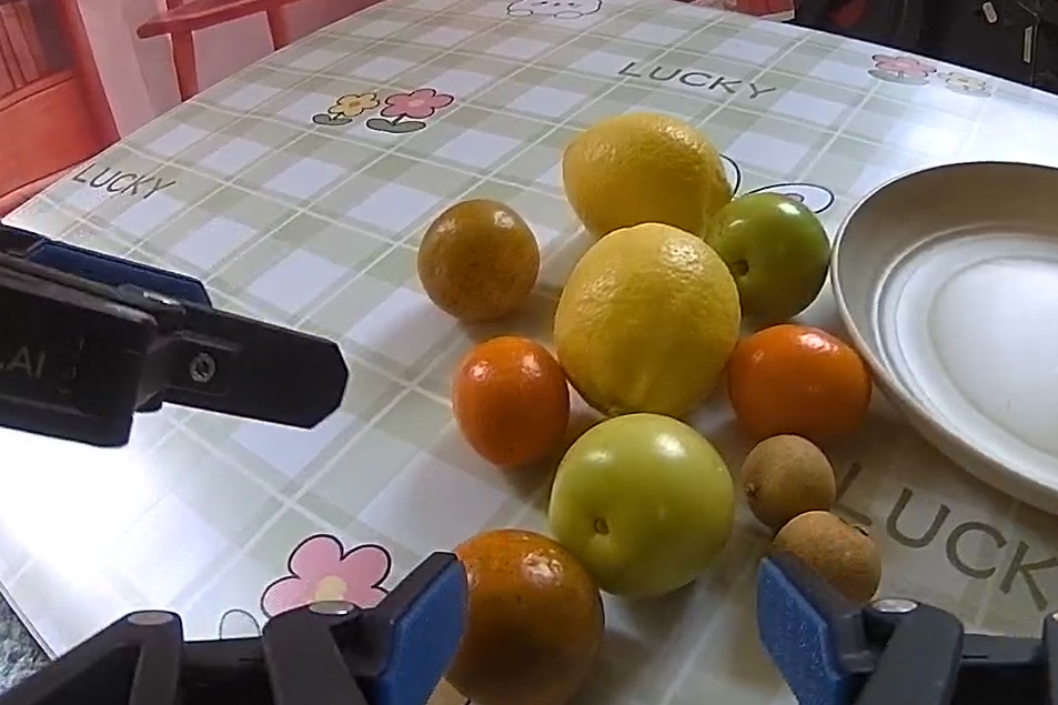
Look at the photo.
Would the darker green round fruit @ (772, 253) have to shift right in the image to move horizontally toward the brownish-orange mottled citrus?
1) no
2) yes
1) no

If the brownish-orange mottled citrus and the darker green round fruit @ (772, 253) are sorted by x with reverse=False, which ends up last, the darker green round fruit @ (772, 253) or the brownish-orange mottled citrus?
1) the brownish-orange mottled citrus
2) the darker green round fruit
2) the darker green round fruit

